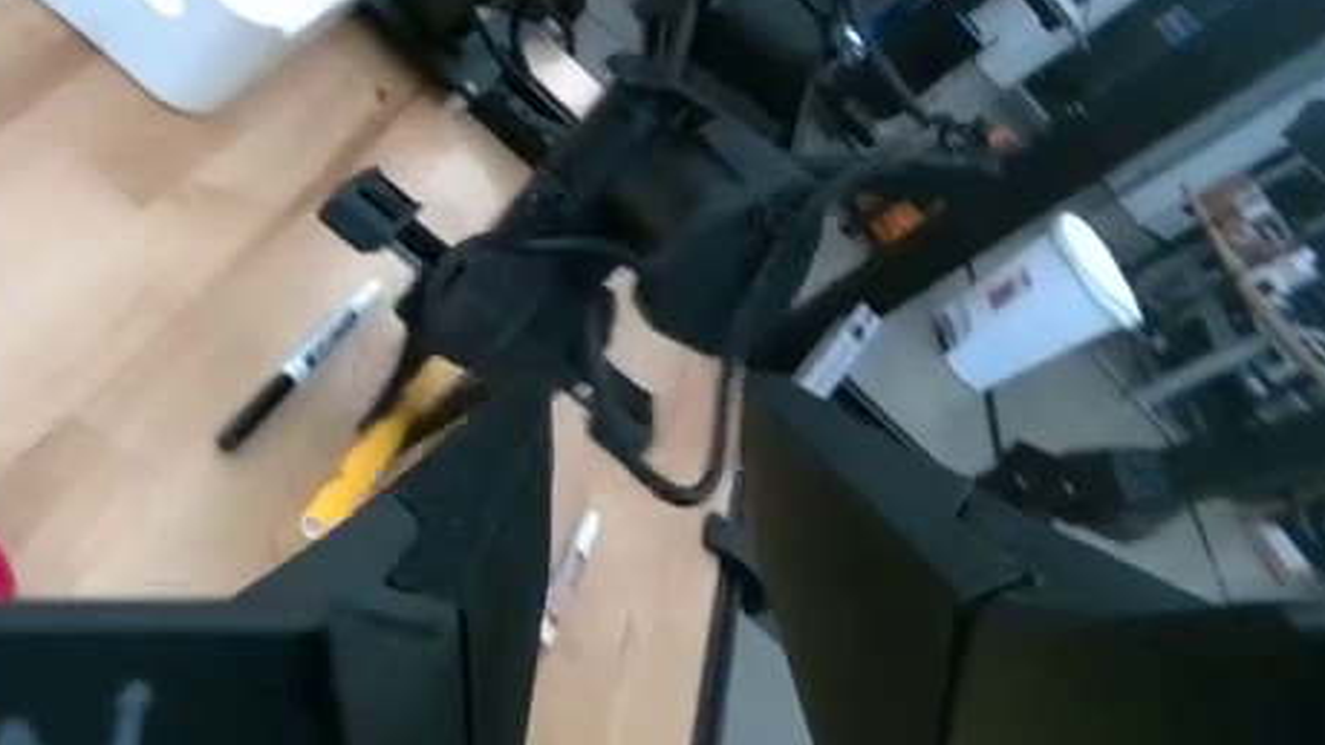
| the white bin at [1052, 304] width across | 1.2 ft. |
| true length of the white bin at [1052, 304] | 2.1 ft. |
